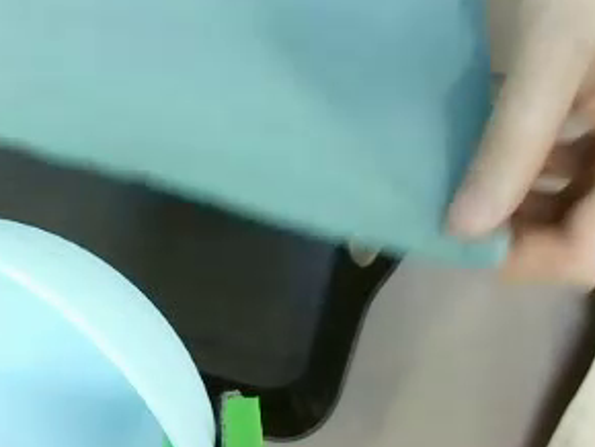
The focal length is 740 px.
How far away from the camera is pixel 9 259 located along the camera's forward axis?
117 mm

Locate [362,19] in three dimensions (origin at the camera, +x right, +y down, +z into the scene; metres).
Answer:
(0.030, -0.092, 0.328)

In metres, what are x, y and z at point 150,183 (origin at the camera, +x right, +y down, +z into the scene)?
(-0.078, -0.022, 0.391)

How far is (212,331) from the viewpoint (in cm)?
40.2

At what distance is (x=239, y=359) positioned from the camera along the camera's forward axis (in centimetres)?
40.4

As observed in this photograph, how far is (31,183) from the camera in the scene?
394mm

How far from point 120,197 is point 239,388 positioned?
123 mm

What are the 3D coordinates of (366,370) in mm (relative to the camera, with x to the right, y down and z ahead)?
(39, 80, 405)

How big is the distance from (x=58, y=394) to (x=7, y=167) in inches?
10.58

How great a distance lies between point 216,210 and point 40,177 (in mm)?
100

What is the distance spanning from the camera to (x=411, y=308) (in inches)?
15.71

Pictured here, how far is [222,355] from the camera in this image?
0.404 meters

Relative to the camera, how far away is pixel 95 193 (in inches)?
15.47

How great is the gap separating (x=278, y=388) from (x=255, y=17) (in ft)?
0.655

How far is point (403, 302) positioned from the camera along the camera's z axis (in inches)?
15.69

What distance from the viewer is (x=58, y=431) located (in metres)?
0.160

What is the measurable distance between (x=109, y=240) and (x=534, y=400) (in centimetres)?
25.5

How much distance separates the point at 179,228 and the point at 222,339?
65 mm
